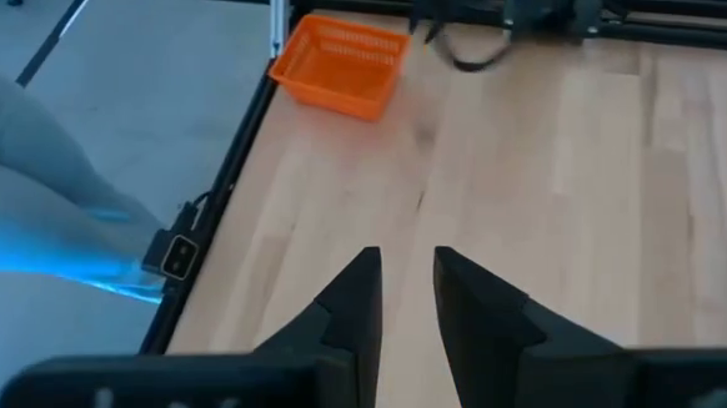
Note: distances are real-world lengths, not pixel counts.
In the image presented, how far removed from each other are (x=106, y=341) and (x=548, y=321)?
154.0 centimetres

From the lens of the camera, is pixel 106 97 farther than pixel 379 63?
Yes

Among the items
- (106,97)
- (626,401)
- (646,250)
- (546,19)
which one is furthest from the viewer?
(106,97)

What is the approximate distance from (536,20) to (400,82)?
20.4 centimetres

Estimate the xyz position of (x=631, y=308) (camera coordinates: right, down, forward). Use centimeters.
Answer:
(27.2, 10.6, 39.7)

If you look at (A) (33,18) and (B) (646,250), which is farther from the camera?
(A) (33,18)

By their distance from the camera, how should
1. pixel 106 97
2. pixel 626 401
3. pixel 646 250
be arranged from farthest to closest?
pixel 106 97 > pixel 646 250 > pixel 626 401

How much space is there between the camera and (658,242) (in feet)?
1.370

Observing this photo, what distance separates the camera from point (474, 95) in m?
0.520

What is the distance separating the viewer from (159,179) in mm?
1580

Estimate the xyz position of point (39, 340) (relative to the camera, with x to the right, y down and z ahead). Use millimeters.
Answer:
(-1048, 441, 1315)

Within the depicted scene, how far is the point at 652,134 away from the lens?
466 mm

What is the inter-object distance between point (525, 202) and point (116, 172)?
5.466 feet

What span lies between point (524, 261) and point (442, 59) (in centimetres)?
29.7

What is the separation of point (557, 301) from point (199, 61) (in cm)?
183.2

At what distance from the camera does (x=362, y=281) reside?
8.1 cm

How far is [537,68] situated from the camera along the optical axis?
1.718ft

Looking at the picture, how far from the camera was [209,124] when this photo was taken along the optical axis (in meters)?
1.645

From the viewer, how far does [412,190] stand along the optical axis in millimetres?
480

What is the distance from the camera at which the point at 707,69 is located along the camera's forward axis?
0.490 m

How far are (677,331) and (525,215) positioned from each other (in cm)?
18.0

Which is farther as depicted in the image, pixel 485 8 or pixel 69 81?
pixel 69 81

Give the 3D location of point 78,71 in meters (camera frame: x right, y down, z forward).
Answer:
(-1.337, -0.621, 1.880)
